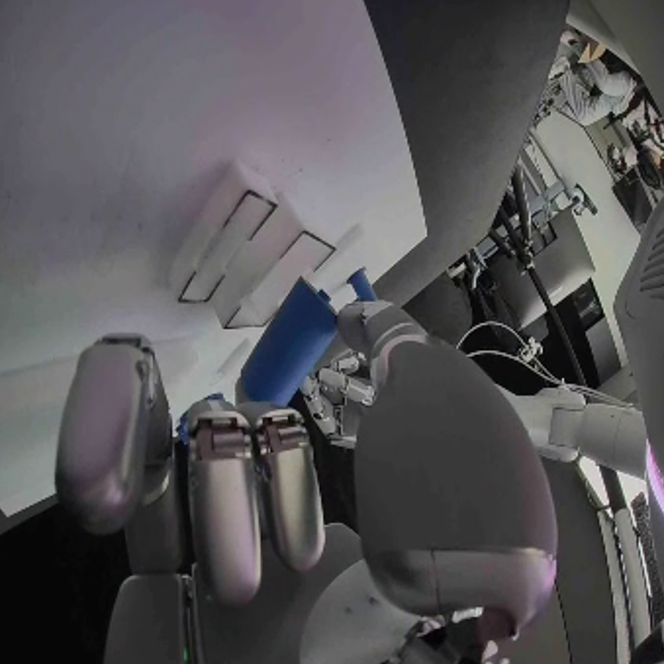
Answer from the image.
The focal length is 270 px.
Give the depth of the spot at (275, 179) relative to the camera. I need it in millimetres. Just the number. 110
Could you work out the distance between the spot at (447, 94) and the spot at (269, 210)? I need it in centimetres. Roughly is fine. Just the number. 12
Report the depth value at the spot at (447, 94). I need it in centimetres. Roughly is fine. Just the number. 13
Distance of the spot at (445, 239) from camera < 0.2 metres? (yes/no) No
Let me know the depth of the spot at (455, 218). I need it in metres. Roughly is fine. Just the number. 0.34
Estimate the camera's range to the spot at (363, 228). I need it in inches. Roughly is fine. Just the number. 8
